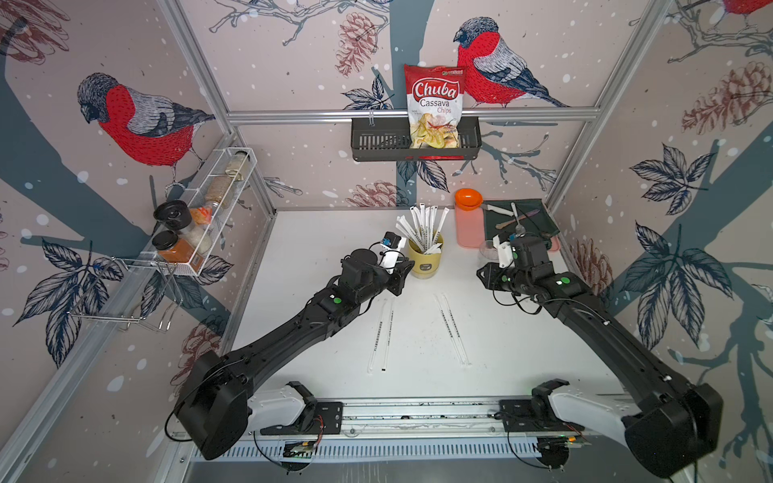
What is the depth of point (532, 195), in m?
1.23
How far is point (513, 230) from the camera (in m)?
1.15
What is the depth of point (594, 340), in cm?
48.5
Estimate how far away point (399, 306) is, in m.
0.95
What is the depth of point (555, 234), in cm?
111.3
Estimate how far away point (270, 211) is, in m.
1.25
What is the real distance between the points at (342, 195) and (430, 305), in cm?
59.1
